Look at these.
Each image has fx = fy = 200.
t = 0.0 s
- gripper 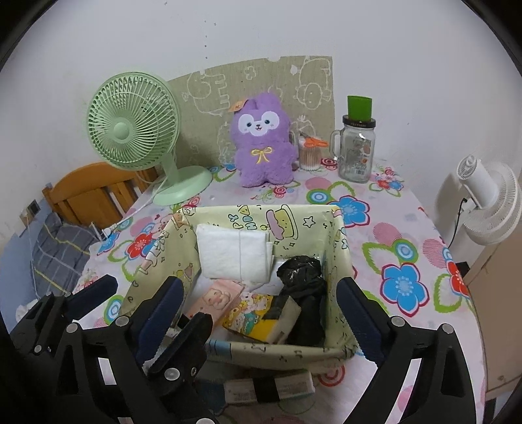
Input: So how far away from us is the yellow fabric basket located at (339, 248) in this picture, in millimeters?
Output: The camera sees the yellow fabric basket located at (339, 248) at a depth of 169 mm.
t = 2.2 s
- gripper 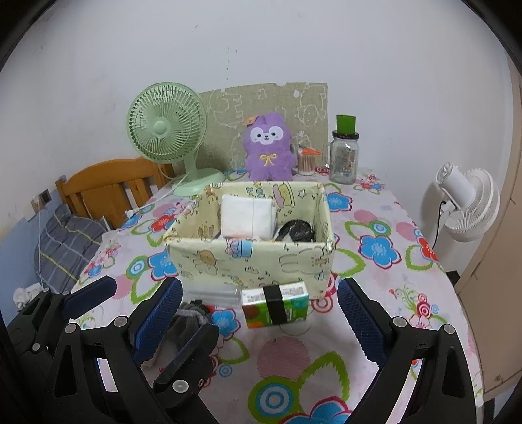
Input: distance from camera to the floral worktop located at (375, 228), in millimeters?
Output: From the lens, the floral worktop located at (375, 228) is about 349 mm away.
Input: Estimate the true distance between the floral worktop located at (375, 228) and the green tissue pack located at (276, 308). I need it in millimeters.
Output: The actual distance between the floral worktop located at (375, 228) and the green tissue pack located at (276, 308) is close to 269 mm.
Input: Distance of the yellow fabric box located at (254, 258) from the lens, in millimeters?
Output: In camera coordinates, the yellow fabric box located at (254, 258) has a depth of 207 mm.
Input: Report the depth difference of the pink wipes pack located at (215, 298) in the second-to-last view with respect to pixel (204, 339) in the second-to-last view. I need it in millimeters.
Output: The depth of the pink wipes pack located at (215, 298) in the second-to-last view exceeds that of pixel (204, 339) in the second-to-last view by 133 mm.
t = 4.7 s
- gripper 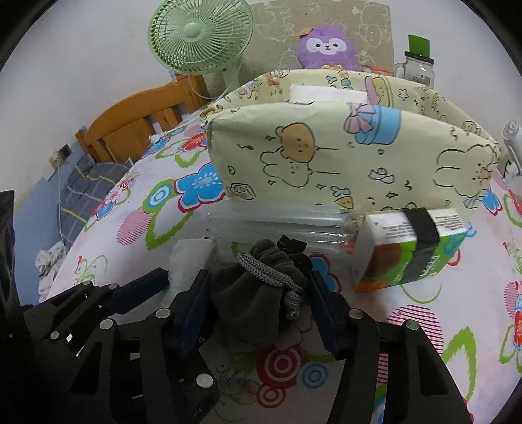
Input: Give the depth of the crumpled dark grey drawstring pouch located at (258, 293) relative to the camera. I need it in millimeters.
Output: The distance from the camera to the crumpled dark grey drawstring pouch located at (258, 293) is 97 mm.
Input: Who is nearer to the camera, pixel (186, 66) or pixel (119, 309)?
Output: Between pixel (186, 66) and pixel (119, 309), the one closer to the camera is pixel (119, 309).
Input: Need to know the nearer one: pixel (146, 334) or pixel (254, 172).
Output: For pixel (146, 334) versus pixel (254, 172), closer to the camera is pixel (146, 334).
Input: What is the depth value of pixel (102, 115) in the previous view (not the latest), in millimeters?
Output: Looking through the camera, pixel (102, 115) in the previous view (not the latest) is about 578 mm away.
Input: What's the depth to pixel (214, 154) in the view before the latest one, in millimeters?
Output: Along the camera's viewing axis, pixel (214, 154) in the view before the latest one is 663 mm out.
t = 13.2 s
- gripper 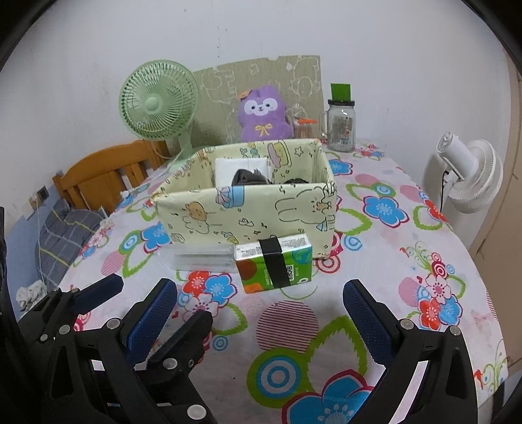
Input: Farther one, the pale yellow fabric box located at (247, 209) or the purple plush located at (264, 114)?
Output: For the pale yellow fabric box located at (247, 209) versus the purple plush located at (264, 114), the deeper object is the purple plush.
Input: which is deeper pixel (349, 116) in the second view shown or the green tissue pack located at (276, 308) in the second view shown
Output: When pixel (349, 116) in the second view shown and the green tissue pack located at (276, 308) in the second view shown are compared by camera distance, the farther is pixel (349, 116) in the second view shown.
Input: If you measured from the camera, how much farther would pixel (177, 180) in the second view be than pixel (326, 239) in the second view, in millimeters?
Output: Taking pixel (326, 239) in the second view as the reference, pixel (177, 180) in the second view is farther away by 414 mm.
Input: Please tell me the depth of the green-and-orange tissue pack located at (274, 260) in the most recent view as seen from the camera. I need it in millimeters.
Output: In camera coordinates, the green-and-orange tissue pack located at (274, 260) in the most recent view has a depth of 182 mm.
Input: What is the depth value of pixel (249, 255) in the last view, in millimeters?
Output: The camera's distance to pixel (249, 255) in the last view comes out to 181 mm.
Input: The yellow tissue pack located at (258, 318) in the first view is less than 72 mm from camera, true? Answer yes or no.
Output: No
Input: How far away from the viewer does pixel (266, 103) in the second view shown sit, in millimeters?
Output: The z-distance from the camera to pixel (266, 103) in the second view shown is 544 mm.
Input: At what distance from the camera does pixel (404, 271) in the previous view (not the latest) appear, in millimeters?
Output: The camera sees pixel (404, 271) in the previous view (not the latest) at a depth of 96 mm.
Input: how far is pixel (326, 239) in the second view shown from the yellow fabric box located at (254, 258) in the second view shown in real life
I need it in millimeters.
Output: Straight-line distance, the yellow fabric box located at (254, 258) in the second view shown to pixel (326, 239) in the second view shown: 78 mm.
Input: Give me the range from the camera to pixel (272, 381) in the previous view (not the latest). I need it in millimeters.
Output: The distance between the lens and pixel (272, 381) in the previous view (not the latest) is 94 mm.
